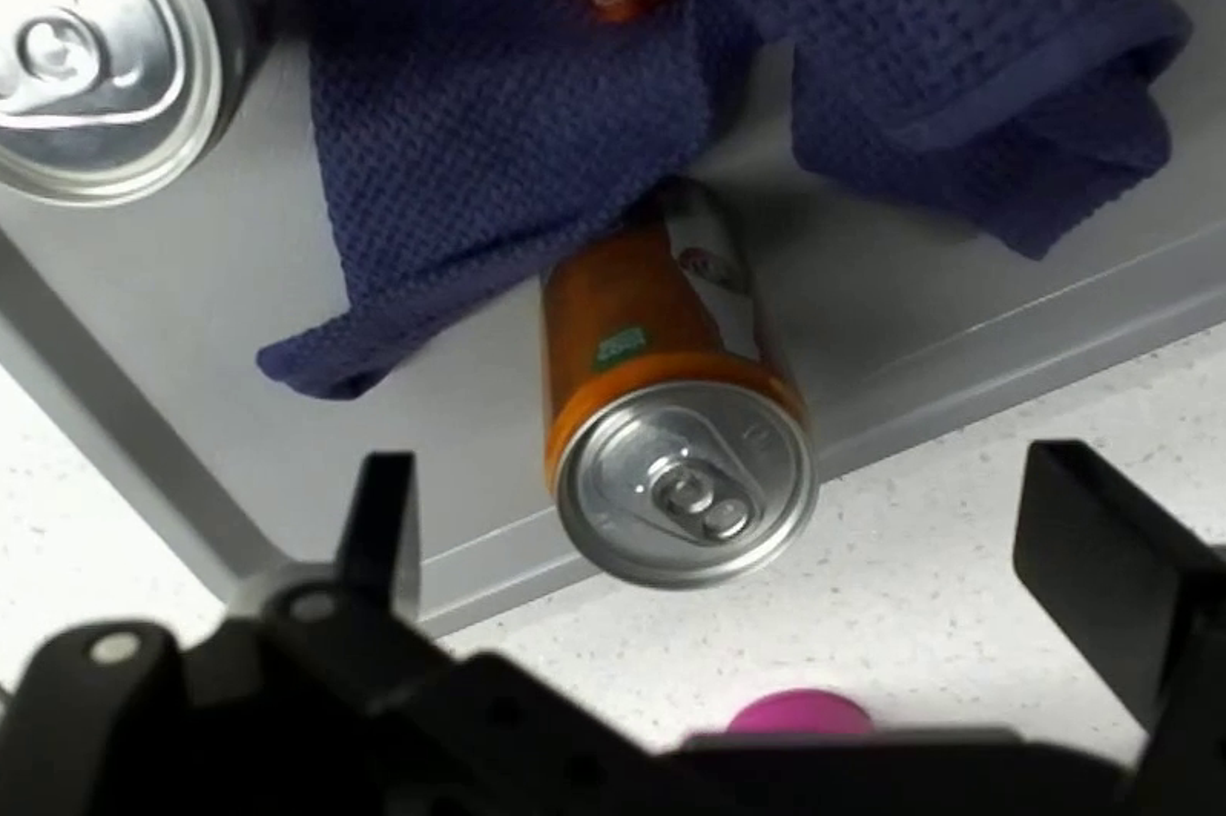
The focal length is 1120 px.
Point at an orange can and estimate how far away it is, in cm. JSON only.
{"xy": [654, 316], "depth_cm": 23.5}
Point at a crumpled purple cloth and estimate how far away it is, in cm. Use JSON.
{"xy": [499, 102], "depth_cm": 28.7}
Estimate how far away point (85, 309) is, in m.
0.33
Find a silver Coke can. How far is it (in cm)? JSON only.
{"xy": [54, 42], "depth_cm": 18.1}
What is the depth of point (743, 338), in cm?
23.1
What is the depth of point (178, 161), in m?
0.19
